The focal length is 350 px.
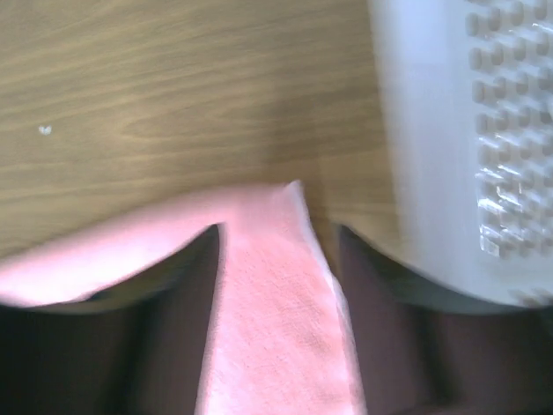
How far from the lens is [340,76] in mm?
198

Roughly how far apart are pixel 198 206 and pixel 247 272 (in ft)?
0.180

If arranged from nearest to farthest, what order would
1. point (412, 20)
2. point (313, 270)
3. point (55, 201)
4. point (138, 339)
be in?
point (138, 339) → point (412, 20) → point (313, 270) → point (55, 201)

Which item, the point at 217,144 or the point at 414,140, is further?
the point at 217,144

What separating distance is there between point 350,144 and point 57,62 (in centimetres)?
20.9

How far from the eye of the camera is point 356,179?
206 millimetres

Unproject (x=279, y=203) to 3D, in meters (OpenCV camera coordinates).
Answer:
(0.002, -0.004, 0.219)

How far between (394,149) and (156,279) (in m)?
0.162

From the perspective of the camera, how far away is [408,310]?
6.3 cm

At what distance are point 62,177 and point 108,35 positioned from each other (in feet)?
0.347

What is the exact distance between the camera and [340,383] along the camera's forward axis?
0.231m

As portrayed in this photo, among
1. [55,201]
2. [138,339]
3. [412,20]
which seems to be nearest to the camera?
[138,339]

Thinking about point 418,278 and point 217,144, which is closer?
point 418,278

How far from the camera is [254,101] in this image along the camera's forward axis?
8.36 inches

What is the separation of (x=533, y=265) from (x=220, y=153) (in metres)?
0.193

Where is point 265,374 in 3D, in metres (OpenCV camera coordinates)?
(-0.007, 0.116, 0.243)

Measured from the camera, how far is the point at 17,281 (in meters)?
0.282

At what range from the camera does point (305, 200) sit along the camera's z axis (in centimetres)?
21.5

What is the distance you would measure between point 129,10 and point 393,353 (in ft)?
0.812

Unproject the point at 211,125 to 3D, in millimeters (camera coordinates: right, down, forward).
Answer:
(-41, -53, 221)

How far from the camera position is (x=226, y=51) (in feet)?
0.692

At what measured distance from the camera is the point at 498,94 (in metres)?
0.172

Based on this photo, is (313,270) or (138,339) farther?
(313,270)
